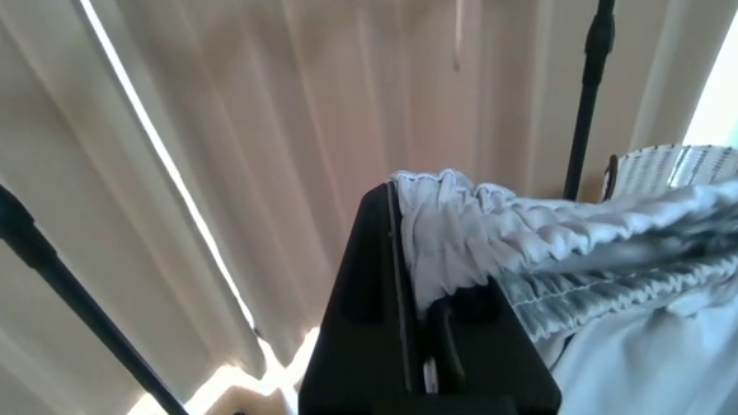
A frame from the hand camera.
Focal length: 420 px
What's the distance from my viewpoint to the point at <118, 14>?
~57.8 cm.
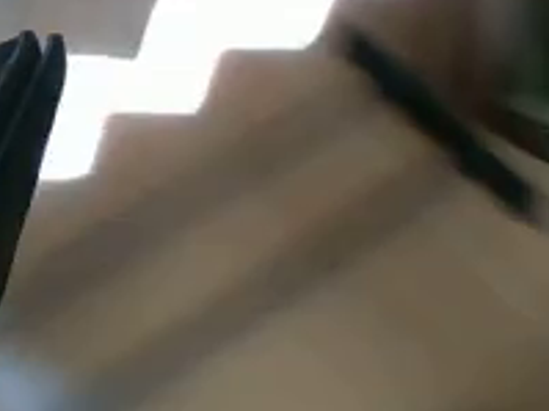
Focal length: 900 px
What's the distance from my viewpoint to the point at <200, 131>?
~113.4 cm.
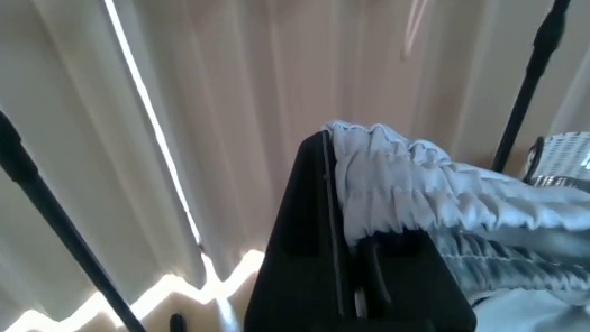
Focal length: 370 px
What's the distance from my viewpoint to the point at <307, 62>?
~75.8 cm.
